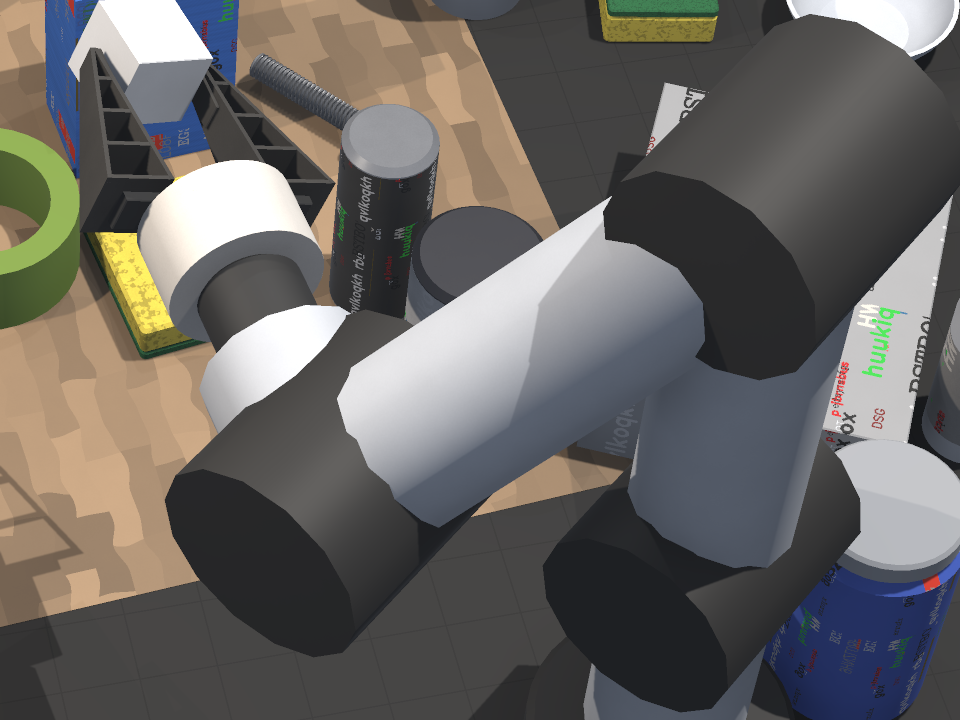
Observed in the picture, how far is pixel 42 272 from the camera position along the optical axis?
1954mm

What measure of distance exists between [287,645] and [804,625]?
336 millimetres

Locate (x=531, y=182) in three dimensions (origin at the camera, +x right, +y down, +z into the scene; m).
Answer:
(0.030, -0.103, 2.073)

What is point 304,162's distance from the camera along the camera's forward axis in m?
1.707

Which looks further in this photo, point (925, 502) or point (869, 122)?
point (925, 502)

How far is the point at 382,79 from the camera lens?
211.2cm

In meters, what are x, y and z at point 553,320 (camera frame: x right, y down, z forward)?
(0.031, -0.017, 1.493)

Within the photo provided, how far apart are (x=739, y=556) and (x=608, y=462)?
0.330m

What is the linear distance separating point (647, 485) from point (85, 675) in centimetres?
37.2

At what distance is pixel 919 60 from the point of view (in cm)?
216.0

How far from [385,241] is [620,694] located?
0.322m

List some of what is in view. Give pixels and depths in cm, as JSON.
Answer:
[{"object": "can", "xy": [381, 206], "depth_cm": 191.3}]

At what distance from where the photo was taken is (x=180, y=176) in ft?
6.630

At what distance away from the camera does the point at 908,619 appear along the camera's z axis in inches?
70.01

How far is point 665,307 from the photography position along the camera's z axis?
1.477 meters

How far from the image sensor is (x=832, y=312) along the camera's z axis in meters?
1.445

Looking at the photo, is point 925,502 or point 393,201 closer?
point 925,502

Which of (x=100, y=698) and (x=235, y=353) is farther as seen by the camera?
(x=100, y=698)
